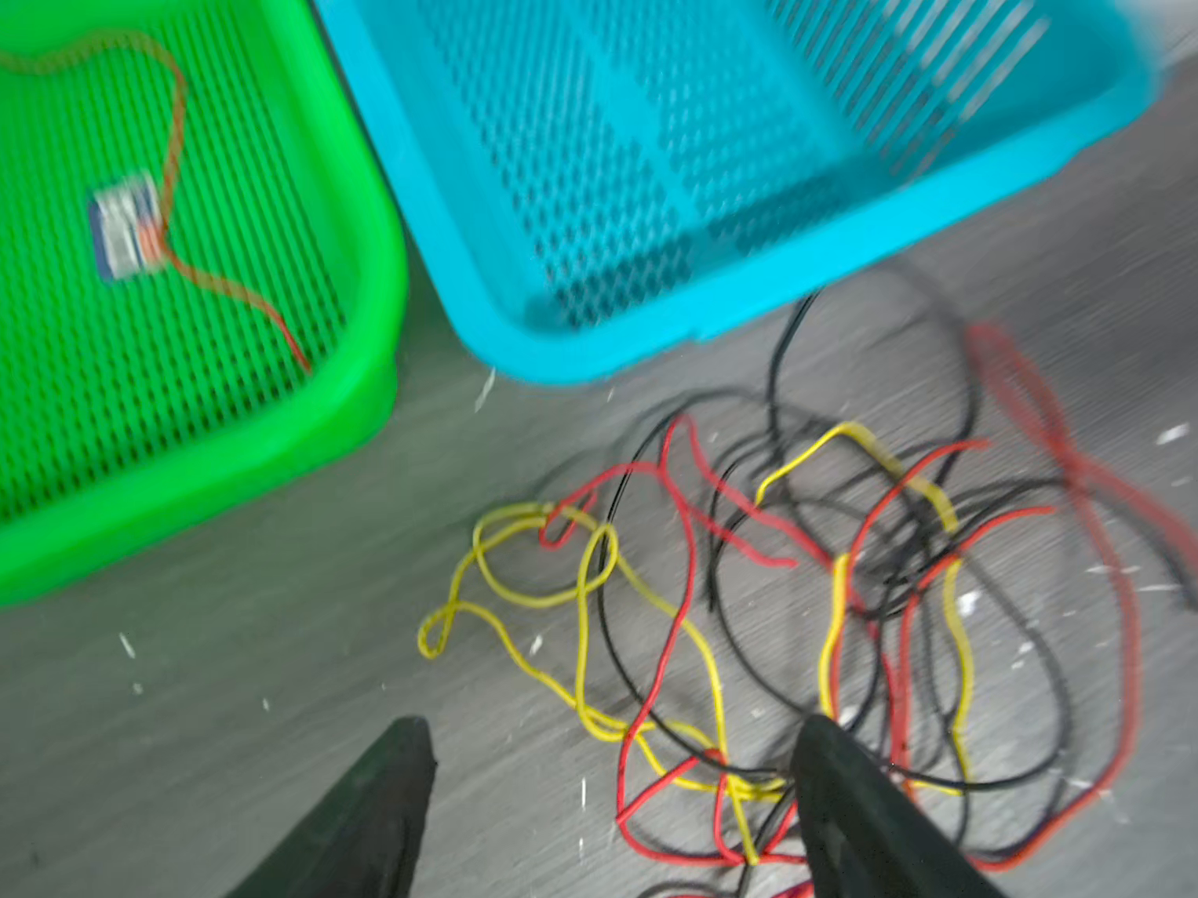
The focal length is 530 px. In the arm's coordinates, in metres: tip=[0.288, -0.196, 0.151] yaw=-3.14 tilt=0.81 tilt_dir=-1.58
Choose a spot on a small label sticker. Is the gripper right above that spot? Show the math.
Small label sticker: pixel (125, 207)
Going straight down, the gripper lands at: (599, 693)
Offset right in the image ≈ -0.246 m
Offset up in the image ≈ 0.217 m
Image right, in the arm's axes = (cos(yaw), sin(yaw)) = (cos(-3.14), sin(-3.14)) = (-1.000, -0.002)
Image up, in the arm's axes = (-sin(yaw), cos(yaw)) = (0.002, -1.000)
Move = offset right × image right + offset up × image up = -0.246 × (-1.000, -0.002) + 0.217 × (0.002, -1.000) = (0.246, -0.217) m
New position = tip + move = (0.288, -0.196) + (0.246, -0.217) = (0.534, -0.413) m
Length of the move = √(0.246² + (-0.217)²) = 0.328 m
Lined up (within 0.02 m)? 0.328 ≥ 0.02, so no
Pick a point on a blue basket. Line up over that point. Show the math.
Blue basket: pixel (647, 165)
Going straight down, the gripper lands at: (599, 693)
Offset right in the image ≈ 0.025 m
Offset up in the image ≈ 0.249 m
Image right, in the arm's axes = (cos(yaw), sin(yaw)) = (cos(-3.14), sin(-3.14)) = (-1.000, -0.002)
Image up, in the arm's axes = (-sin(yaw), cos(yaw)) = (0.002, -1.000)
Move = offset right × image right + offset up × image up = 0.025 × (-1.000, -0.002) + 0.249 × (0.002, -1.000) = (-0.025, -0.249) m
New position = tip + move = (0.288, -0.196) + (-0.025, -0.249) = (0.263, -0.445) m
Length of the move = √((-0.025)² + (-0.249)²) = 0.250 m
Lined up already (within 0.02 m)? 0.250 ≥ 0.02, so no
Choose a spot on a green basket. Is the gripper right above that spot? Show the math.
Green basket: pixel (62, 409)
Going straight down, the gripper lands at: (599, 693)
Offset right in the image ≈ -0.250 m
Offset up in the image ≈ 0.114 m
Image right, in the arm's axes = (cos(yaw), sin(yaw)) = (cos(-3.14), sin(-3.14)) = (-1.000, -0.002)
Image up, in the arm's axes = (-sin(yaw), cos(yaw)) = (0.002, -1.000)
Move = offset right × image right + offset up × image up = -0.250 × (-1.000, -0.002) + 0.114 × (0.002, -1.000) = (0.250, -0.114) m
New position = tip + move = (0.288, -0.196) + (0.250, -0.114) = (0.538, -0.310) m
Length of the move = √(0.250² + (-0.114)²) = 0.275 m
Lined up (within 0.02 m)? 0.275 ≥ 0.02, so no
